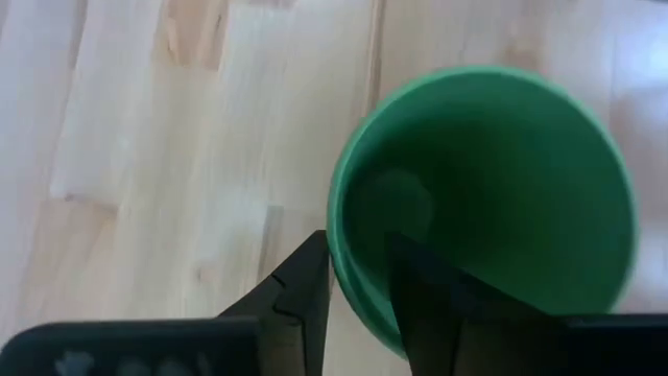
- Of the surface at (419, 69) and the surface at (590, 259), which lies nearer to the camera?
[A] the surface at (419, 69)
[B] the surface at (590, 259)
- [B]
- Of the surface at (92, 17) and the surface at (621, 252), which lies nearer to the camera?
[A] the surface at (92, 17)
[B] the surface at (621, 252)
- [B]
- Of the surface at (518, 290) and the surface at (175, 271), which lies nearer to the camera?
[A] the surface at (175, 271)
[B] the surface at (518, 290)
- [B]
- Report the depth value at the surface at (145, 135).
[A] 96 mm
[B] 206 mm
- [B]
